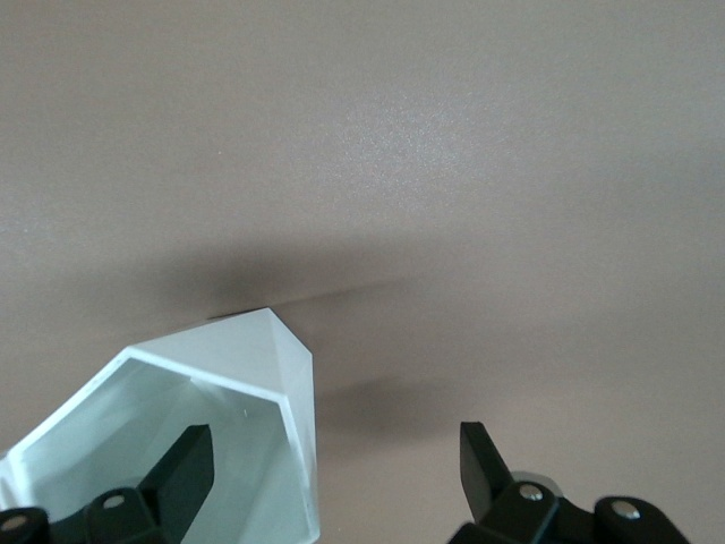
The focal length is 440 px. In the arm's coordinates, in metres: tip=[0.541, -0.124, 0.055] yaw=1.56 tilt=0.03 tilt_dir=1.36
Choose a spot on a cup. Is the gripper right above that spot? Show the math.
Cup: pixel (244, 375)
Spot straight below the gripper: (339, 379)
Offset right in the image ≈ -0.029 m
Offset up in the image ≈ 0.030 m
Image right, in the arm's axes = (cos(yaw), sin(yaw)) = (cos(1.56), sin(1.56)) = (0.011, 1.000)
Image up, in the arm's axes = (-sin(yaw), cos(yaw)) = (-1.000, 0.011)
Move = offset right * image right + offset up * image up = -0.029 * (0.011, 1.000) + 0.030 * (-1.000, 0.011) = (-0.030, -0.029) m
Goal = tip + move = (0.541, -0.124) + (-0.030, -0.029) = (0.511, -0.153) m
Length of the move = sqrt((-0.030)^2 + (-0.029)^2) = 0.042 m
Lined up (within 0.02 m)? 0.042 >= 0.02, so no
